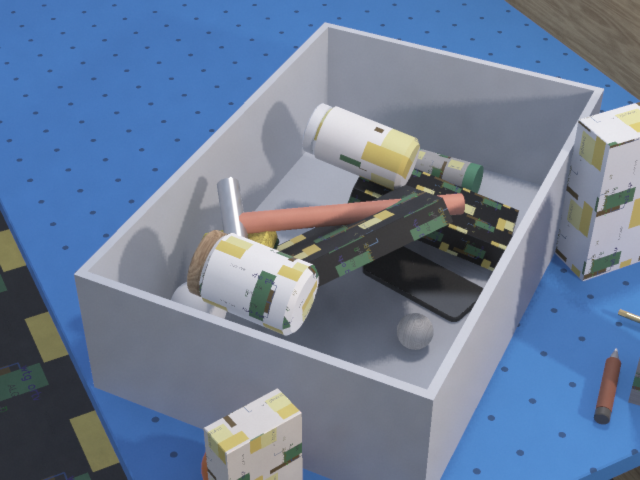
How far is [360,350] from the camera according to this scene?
1317 mm

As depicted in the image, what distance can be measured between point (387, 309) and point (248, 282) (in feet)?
0.921

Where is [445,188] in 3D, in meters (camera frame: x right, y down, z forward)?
(0.163, -0.067, 1.458)

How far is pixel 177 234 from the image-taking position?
4.375 feet

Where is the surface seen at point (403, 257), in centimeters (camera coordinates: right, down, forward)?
(10.7, 2.2, 143.4)

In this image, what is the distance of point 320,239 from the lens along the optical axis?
4.298 ft

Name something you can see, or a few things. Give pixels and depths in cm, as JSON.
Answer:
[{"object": "marker", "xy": [607, 389], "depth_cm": 125.0}, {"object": "jar", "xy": [361, 146], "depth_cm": 138.7}]

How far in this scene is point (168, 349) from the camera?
3.837ft

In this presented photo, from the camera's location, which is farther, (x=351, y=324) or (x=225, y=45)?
(x=225, y=45)

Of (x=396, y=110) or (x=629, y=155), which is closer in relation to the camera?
(x=629, y=155)

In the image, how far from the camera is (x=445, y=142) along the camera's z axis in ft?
5.247

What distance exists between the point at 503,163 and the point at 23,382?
1216 mm

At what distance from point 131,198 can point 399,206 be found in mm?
431

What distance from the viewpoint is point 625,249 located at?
1.416 metres

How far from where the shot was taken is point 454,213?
1.340m

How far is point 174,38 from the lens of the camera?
1.890 m

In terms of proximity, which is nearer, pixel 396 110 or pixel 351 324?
pixel 351 324

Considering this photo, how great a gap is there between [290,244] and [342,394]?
310mm
